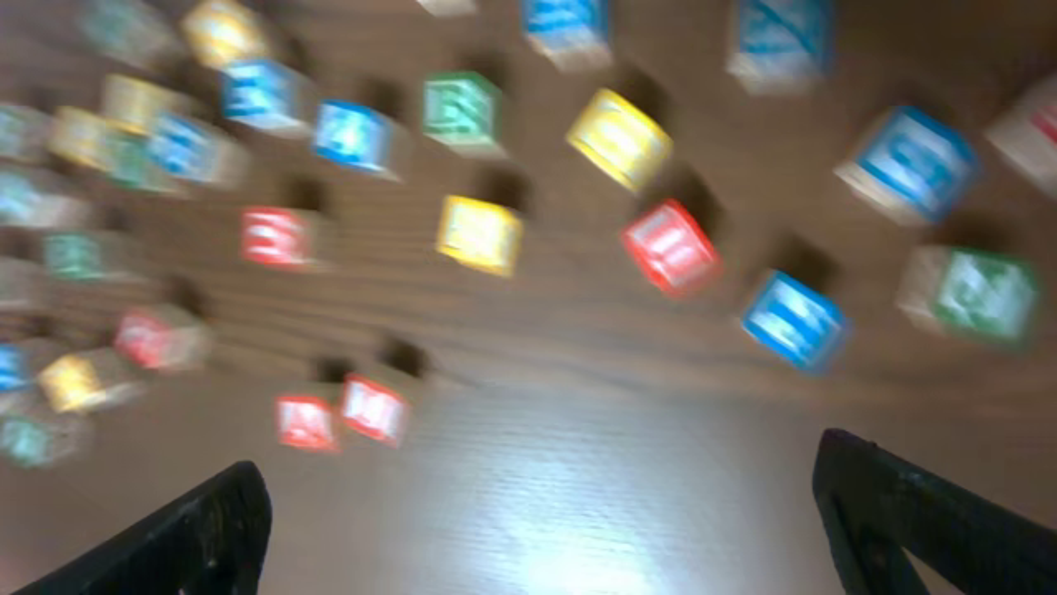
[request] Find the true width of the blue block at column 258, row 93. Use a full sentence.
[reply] The real-world width of the blue block at column 258, row 93 is close to 3.8 centimeters.
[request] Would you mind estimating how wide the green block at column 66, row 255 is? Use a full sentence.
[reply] The physical width of the green block at column 66, row 255 comes out to 3.6 centimeters.
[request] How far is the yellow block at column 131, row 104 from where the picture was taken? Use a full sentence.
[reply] Seen from the camera, the yellow block at column 131, row 104 lies at a depth of 31.5 centimeters.
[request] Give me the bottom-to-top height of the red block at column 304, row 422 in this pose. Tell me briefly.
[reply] The red block at column 304, row 422 stands 3.0 centimeters high.
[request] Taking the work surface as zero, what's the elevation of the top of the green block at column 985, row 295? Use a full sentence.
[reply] Measured up from the work surface, the highest point of the green block at column 985, row 295 is at 3.1 centimeters.
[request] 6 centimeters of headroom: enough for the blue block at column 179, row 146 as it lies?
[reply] yep
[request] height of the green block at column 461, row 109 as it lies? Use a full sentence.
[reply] In this pose, the height of the green block at column 461, row 109 is 3.1 centimeters.
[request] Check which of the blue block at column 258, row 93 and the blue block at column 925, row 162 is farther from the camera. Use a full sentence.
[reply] Out of the blue block at column 258, row 93 and the blue block at column 925, row 162, the one further from the camera is the blue block at column 258, row 93.
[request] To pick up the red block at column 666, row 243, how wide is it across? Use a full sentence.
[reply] The breadth of the red block at column 666, row 243 is about 3.1 centimeters.
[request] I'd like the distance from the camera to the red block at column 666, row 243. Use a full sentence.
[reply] The scene depth at the red block at column 666, row 243 is 24.6 centimeters.
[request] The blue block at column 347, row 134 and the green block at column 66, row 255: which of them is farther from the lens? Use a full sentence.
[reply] Checking the blue block at column 347, row 134 against the green block at column 66, row 255, the farther from the camera turns out to be the green block.
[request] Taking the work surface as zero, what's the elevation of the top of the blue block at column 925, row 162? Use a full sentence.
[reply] Measured up from the work surface, the highest point of the blue block at column 925, row 162 is at 3.2 centimeters.
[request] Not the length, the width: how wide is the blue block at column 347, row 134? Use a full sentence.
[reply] The width across the blue block at column 347, row 134 works out to 3.7 centimeters.
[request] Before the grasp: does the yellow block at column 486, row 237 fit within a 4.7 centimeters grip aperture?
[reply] yep
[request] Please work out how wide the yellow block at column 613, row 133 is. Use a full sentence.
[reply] Edge to edge, the yellow block at column 613, row 133 spans 3.0 centimeters.
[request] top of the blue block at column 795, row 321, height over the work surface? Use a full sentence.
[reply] The top of the blue block at column 795, row 321 is 3.2 centimeters above the work surface.
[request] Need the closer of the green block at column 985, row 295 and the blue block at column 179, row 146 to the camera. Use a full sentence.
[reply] Between the green block at column 985, row 295 and the blue block at column 179, row 146, the one that comes first in depth is the green block.
